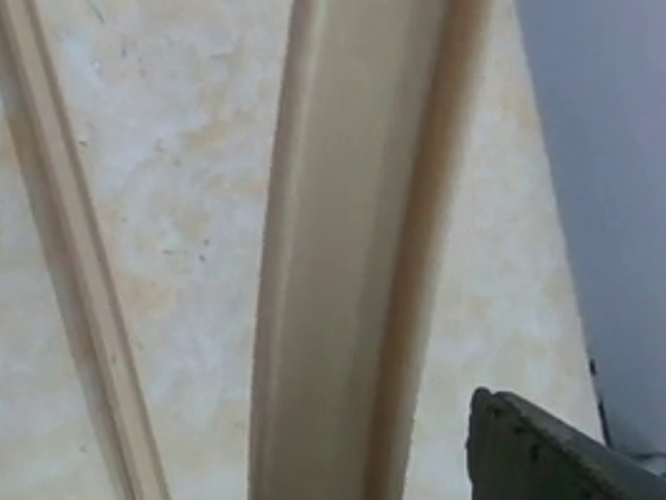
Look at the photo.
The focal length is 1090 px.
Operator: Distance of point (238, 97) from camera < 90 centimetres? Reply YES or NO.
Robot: YES.
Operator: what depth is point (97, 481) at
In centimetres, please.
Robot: About 40.8 centimetres.
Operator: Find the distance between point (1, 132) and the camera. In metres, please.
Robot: Approximately 0.393 metres.
